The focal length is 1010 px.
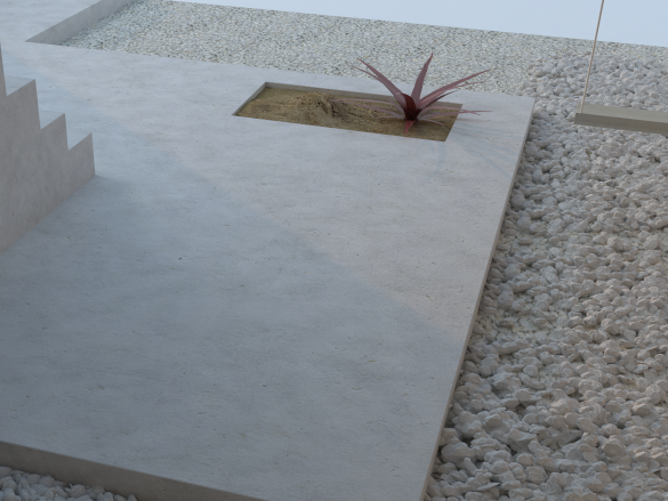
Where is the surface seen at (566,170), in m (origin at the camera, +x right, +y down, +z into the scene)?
(1.03, -0.35, 4.65)

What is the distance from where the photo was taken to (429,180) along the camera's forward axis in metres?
4.27

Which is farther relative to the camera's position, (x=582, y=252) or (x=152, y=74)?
(x=152, y=74)

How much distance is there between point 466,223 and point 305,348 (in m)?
1.11

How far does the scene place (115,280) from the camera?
11.1ft

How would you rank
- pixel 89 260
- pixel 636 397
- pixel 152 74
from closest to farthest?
pixel 636 397, pixel 89 260, pixel 152 74

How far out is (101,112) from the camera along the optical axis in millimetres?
4843

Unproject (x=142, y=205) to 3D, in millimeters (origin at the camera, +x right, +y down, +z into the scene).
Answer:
(-746, -174, 3918)

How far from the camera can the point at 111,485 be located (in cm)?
253

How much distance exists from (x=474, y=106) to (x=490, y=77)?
89 cm

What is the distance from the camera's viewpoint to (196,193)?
13.3 ft

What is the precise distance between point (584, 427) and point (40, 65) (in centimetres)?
375

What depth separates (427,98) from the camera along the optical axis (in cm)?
492

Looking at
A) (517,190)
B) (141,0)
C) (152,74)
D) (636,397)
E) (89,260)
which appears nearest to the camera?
(636,397)

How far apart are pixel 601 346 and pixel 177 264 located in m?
1.44

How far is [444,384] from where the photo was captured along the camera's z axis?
2.92 meters

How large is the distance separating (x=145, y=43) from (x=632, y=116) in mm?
3292

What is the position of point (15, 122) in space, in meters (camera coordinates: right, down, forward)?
(-1.10, -0.44, 3.49)

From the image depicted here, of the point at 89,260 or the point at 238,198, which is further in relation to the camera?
the point at 238,198

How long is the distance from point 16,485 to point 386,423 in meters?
1.00

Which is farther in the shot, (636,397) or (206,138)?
(206,138)

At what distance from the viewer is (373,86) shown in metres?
5.35

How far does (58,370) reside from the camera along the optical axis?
287cm
